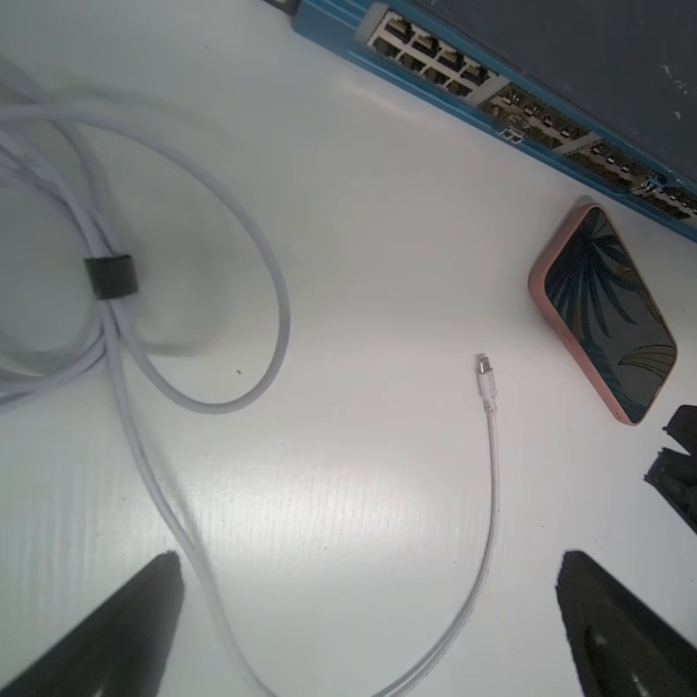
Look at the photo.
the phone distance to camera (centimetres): 25.4
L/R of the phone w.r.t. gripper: right
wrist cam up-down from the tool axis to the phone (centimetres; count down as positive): -0.4
